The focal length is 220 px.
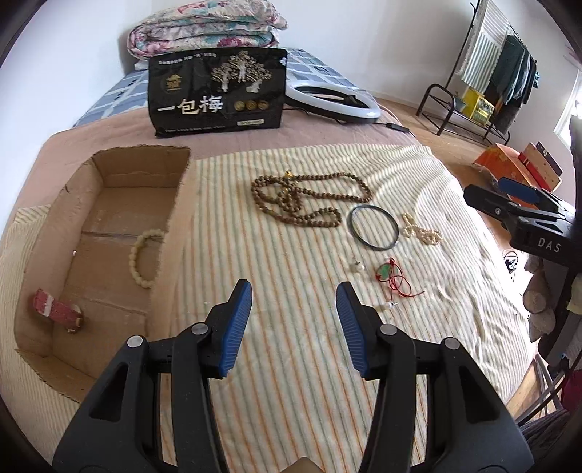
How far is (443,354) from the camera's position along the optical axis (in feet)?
0.186

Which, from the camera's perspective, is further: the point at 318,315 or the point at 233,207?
the point at 233,207

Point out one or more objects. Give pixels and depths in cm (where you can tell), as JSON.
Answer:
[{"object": "red strap", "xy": [55, 309]}, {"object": "striped blanket", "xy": [276, 364], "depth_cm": 16.5}, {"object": "brown bead necklace", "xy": [293, 202]}, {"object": "pale bead bracelet", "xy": [140, 258]}, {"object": "cardboard box", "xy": [109, 175], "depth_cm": 22.3}, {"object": "dark bangle", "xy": [373, 227]}]

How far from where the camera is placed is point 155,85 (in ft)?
0.838

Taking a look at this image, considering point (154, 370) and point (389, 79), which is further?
point (389, 79)

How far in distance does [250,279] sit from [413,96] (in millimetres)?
2297

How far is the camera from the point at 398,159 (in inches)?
14.93

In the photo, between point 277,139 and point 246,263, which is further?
point 277,139

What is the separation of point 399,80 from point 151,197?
212.8 centimetres

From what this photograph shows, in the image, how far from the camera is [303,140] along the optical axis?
367 mm

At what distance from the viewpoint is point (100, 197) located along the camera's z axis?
0.221m

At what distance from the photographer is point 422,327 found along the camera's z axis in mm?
200

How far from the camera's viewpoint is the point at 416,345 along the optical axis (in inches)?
2.69

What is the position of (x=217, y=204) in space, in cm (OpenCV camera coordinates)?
(-8.8, -2.9, 25.3)

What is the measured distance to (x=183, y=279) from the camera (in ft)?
0.632

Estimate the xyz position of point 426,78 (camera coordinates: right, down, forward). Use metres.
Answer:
(1.272, -1.424, 1.468)

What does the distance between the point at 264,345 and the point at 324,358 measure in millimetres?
55

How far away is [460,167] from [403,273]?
146.5 centimetres
